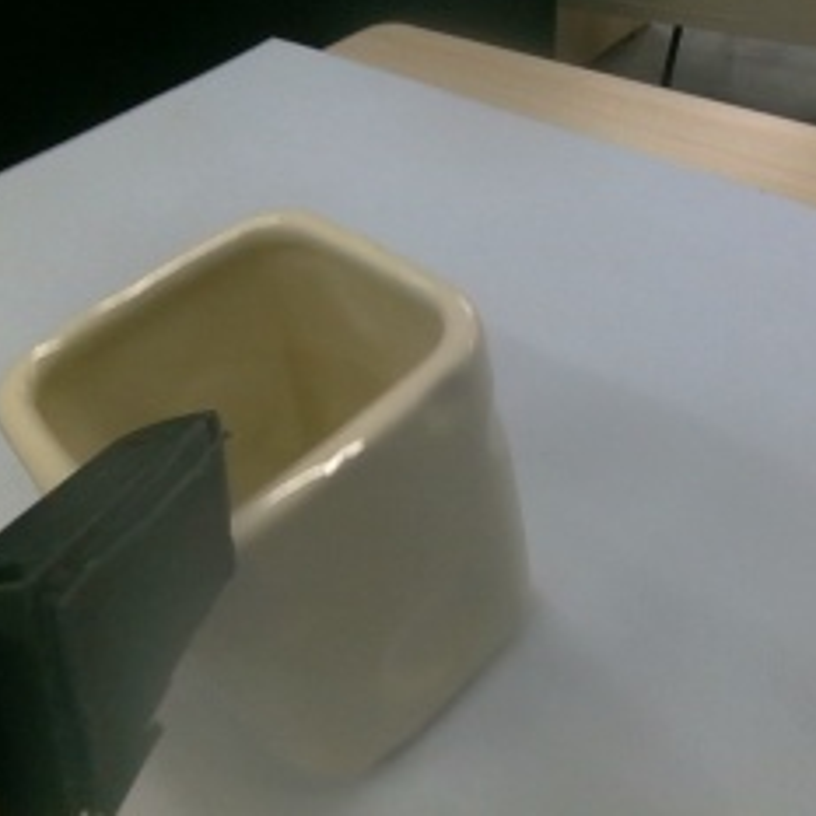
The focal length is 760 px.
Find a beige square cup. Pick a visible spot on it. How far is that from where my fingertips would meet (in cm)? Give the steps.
Where the fingertips would meet: pixel (552, 439), depth: about 11.2 cm
Beige square cup: pixel (285, 330), depth: about 19.9 cm
Ahead = object depth - fingertip depth = 19.9 - 11.2 = 8.7 cm
Right of the fingertips: about -6.3 cm
Down from the fingertips: about -2.3 cm
Straight-line distance = sqrt(ahead^2 + right^2 + down^2) = sqrt(8.7^2 + (-6.3)^2 + (-2.3)^2) = 11.0 cm
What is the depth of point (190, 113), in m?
0.49
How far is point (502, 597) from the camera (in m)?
0.19
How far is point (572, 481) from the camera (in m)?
0.25
